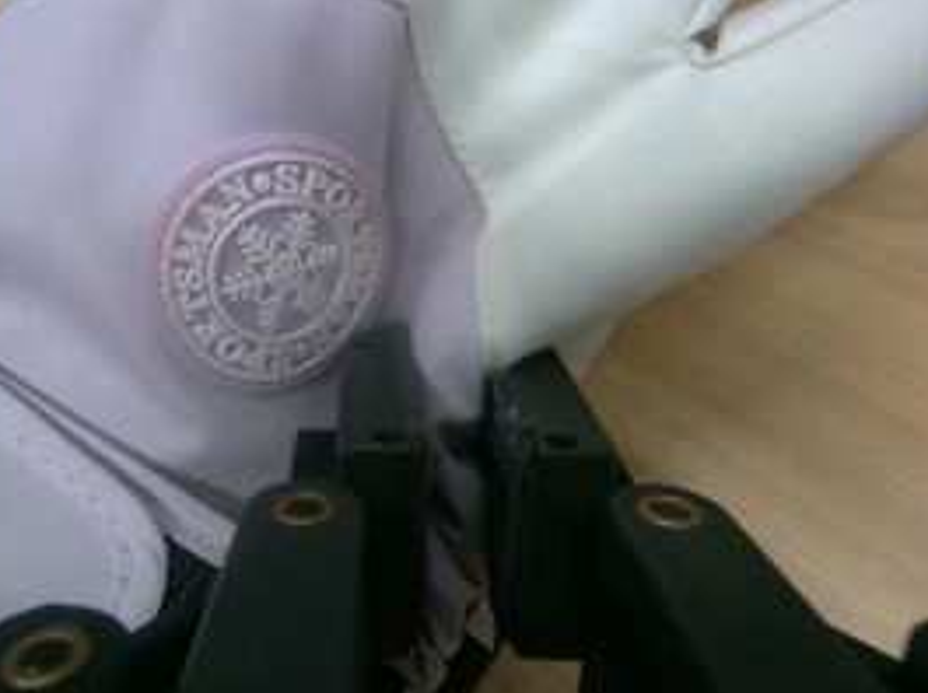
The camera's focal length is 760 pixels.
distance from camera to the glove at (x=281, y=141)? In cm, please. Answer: ~8.5 centimetres
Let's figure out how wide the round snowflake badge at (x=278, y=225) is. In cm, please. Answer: ~2.8 centimetres
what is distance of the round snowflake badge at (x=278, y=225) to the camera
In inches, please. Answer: ~3.5 inches
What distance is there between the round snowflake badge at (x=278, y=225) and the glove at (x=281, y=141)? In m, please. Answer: ~0.009 metres
